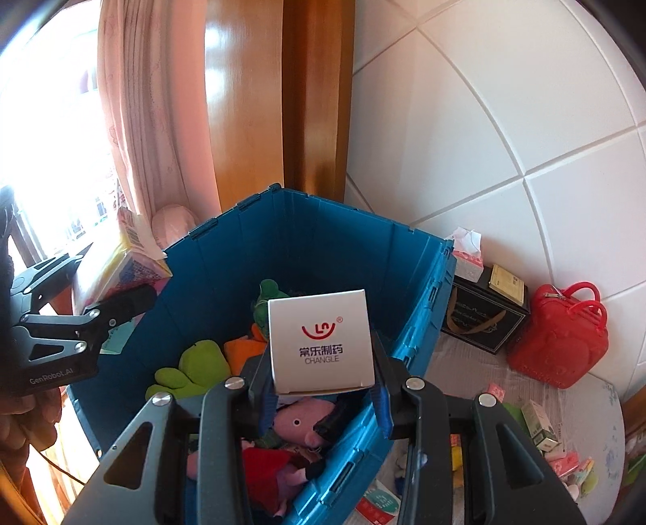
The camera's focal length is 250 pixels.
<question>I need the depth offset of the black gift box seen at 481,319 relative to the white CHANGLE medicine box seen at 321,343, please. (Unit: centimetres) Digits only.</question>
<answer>43.3</answer>
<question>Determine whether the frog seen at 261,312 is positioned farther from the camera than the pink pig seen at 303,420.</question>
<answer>yes</answer>
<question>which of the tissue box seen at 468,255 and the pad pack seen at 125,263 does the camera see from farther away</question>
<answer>tissue box</answer>
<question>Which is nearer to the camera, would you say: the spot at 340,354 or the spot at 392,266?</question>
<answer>spot at 340,354</answer>
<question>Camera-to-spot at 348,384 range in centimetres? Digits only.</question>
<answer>7.8</answer>
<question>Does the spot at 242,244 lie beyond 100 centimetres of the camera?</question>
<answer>no</answer>
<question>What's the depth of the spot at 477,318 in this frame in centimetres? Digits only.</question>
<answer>52.1</answer>
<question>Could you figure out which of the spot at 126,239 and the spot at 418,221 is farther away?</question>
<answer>spot at 418,221</answer>
